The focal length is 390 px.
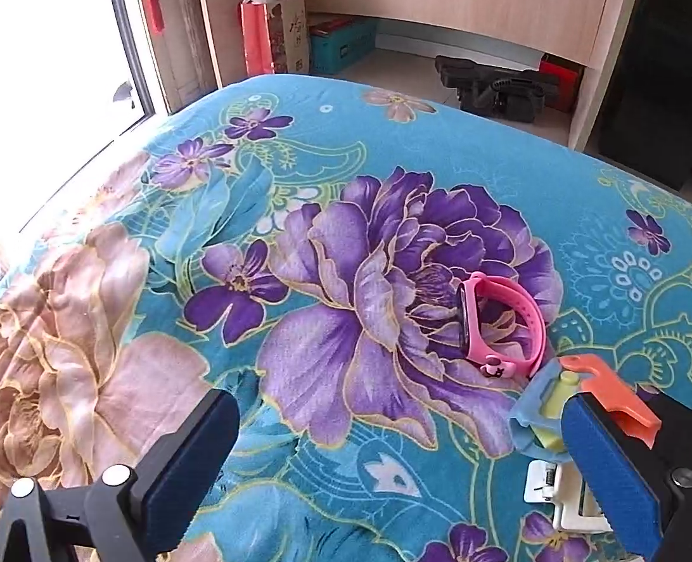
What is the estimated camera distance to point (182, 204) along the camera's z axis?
0.288 metres

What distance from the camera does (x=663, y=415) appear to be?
0.145m

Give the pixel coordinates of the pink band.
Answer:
(502, 333)

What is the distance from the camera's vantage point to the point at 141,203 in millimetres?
285

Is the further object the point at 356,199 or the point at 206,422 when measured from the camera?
the point at 356,199

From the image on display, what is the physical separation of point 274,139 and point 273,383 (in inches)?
8.99

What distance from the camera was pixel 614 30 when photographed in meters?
0.544

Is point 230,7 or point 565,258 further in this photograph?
point 230,7

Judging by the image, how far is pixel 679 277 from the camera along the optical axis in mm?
214

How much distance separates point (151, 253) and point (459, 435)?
22.6 cm

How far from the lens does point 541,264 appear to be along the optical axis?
236 millimetres

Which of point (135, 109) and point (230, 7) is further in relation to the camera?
point (135, 109)

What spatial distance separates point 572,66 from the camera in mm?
1017

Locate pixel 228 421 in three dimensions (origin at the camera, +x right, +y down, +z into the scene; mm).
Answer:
(-35, 41, 106)

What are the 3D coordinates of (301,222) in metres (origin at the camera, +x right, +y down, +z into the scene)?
(-0.032, -0.040, 0.269)

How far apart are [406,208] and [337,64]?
4.266ft

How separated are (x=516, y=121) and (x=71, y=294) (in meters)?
1.182

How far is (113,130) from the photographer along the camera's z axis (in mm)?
1383
